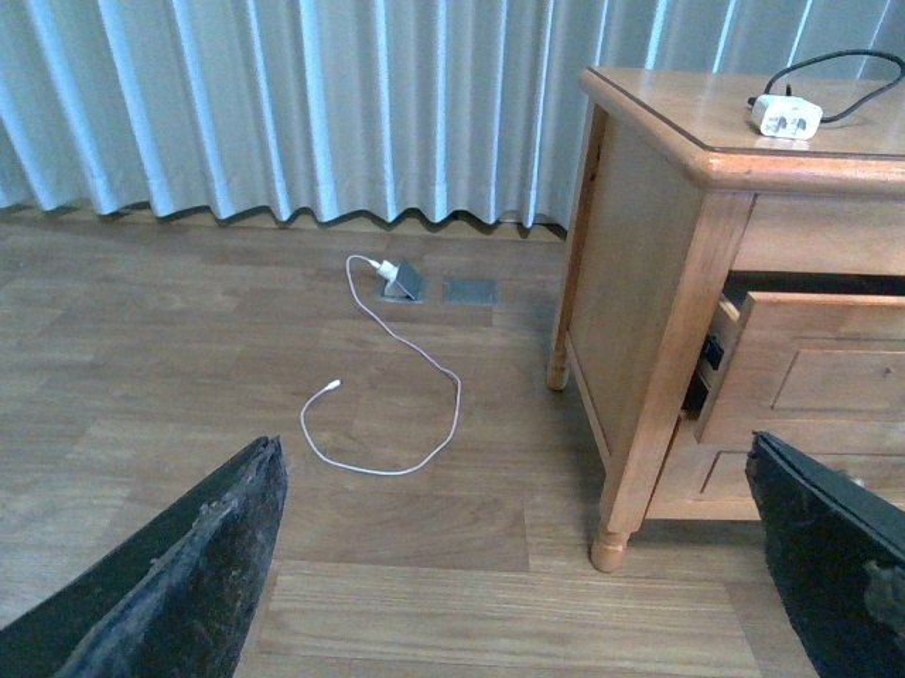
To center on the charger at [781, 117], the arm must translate right.
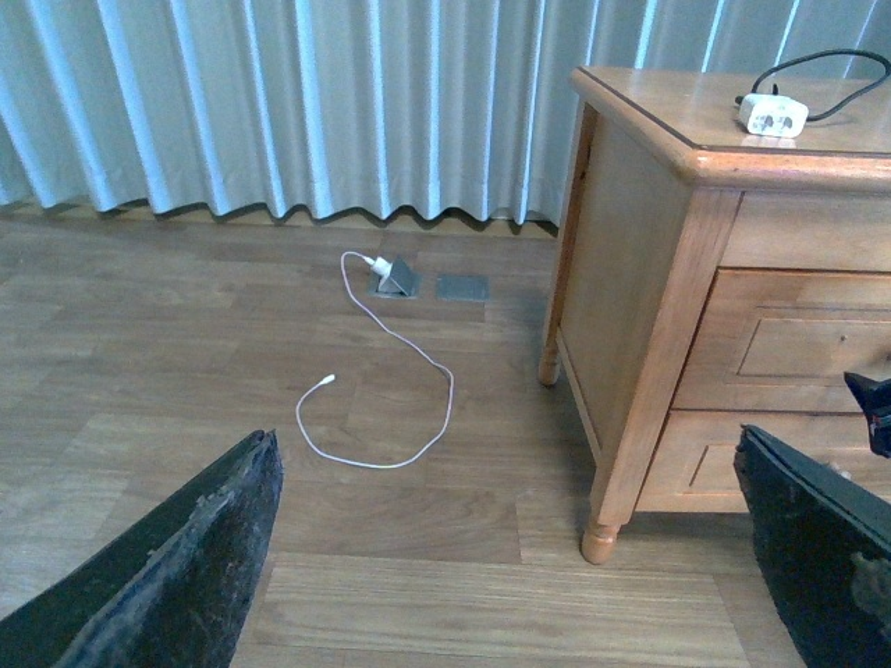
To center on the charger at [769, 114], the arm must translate right.
